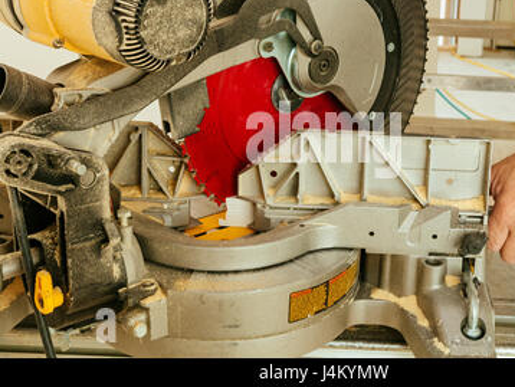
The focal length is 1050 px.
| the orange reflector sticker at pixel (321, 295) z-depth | 103 centimetres |
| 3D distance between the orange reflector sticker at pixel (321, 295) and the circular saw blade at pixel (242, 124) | 20 centimetres |
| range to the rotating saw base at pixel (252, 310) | 99 centimetres |
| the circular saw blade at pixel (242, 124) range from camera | 109 centimetres |
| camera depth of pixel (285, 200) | 108 centimetres |
